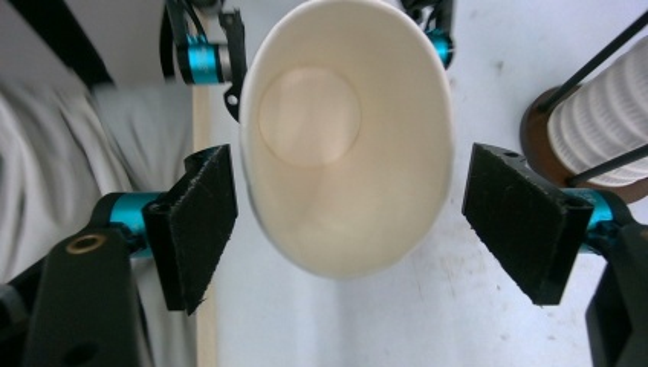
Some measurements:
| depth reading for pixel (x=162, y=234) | 2.7 inches. |
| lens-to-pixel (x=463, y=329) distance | 8.8 inches. |
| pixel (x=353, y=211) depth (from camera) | 5.1 inches. |
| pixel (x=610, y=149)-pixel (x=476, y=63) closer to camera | Pixel (x=610, y=149). |
